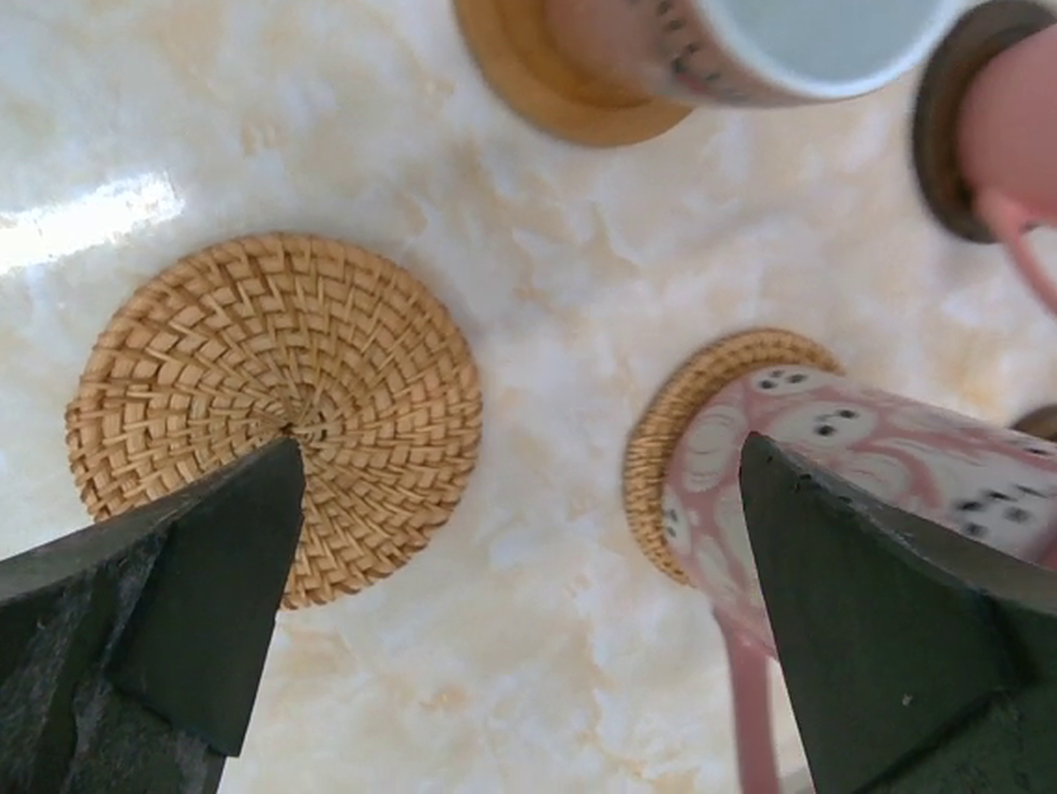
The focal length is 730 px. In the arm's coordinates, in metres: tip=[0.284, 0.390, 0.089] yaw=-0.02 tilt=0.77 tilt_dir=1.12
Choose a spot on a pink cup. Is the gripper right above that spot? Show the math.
Pink cup: at (697, 2)
Going straight down, the gripper lands at: (435, 381)
Error right in the picture ≈ 0.022 m
Error up in the picture ≈ 0.083 m
Picture right, in the arm's axes = (cos(yaw), sin(yaw)) = (cos(-0.02), sin(-0.02)) = (1.000, -0.020)
Picture up, in the arm's axes = (-sin(yaw), cos(yaw)) = (0.020, 1.000)
Move = error right · picture right + error up · picture up = 0.022 · (1.000, -0.020) + 0.083 · (0.020, 1.000) = (0.024, 0.083) m
New position = tip + move = (0.284, 0.390) + (0.024, 0.083) = (0.308, 0.473) m
Length of the move = √(0.024² + 0.083²) = 0.086 m
Lined up (within 0.02 m)? 0.086 ≥ 0.02, so no
